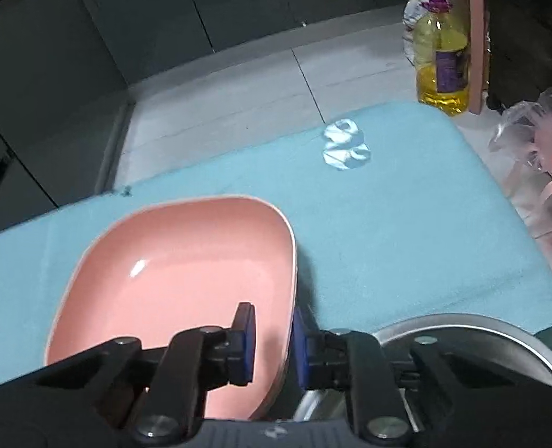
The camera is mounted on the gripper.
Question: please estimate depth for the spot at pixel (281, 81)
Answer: 1.34 meters

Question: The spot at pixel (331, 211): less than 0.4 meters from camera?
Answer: yep

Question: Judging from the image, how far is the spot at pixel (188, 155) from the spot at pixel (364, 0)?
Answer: 0.90 meters

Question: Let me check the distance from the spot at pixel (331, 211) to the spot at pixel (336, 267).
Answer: 0.04 meters

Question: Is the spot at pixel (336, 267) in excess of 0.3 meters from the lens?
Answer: nope

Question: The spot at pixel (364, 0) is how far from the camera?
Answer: 1.31 meters

